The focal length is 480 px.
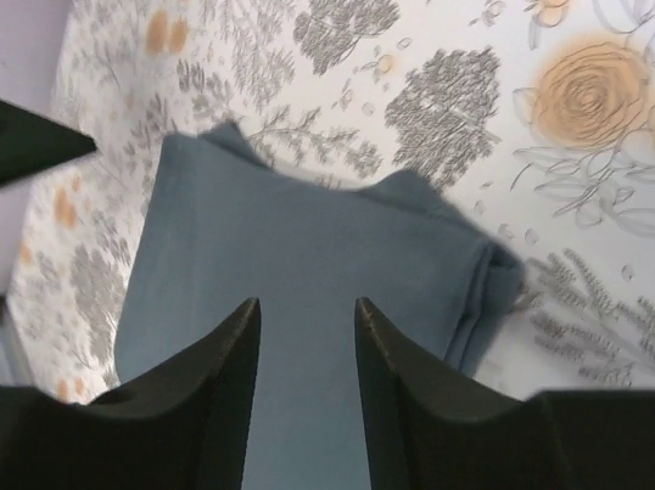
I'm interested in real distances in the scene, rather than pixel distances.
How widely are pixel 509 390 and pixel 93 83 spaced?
50.3 centimetres

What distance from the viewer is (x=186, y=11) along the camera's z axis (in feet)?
1.22

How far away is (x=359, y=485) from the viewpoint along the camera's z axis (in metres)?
0.22

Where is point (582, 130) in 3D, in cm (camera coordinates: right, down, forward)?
(9.3, -4.2, 17.7)

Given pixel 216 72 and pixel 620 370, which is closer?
pixel 620 370

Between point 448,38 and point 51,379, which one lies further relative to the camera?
point 51,379

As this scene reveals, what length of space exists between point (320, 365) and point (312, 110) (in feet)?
0.46

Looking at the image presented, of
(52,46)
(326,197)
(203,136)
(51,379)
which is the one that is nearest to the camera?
(326,197)

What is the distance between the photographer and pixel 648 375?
16.0 cm

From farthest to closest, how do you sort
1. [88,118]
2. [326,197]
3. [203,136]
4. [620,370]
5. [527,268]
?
[88,118], [203,136], [326,197], [527,268], [620,370]

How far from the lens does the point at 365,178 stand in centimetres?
24.4

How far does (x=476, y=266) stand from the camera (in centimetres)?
19.4

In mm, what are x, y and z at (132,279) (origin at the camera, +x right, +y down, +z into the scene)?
(-148, 26, 356)

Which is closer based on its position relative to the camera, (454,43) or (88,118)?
(454,43)

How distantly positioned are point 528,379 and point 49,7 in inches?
26.69

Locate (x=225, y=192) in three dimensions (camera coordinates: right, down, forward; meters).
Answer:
(-0.063, -0.033, 0.296)

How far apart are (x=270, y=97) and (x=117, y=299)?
10.06 inches

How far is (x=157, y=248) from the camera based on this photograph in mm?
338

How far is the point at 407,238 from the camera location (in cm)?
22.0

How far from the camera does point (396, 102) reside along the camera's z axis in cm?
23.3

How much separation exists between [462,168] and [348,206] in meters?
0.06

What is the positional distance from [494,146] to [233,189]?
6.19 inches

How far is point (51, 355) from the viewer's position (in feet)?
1.83
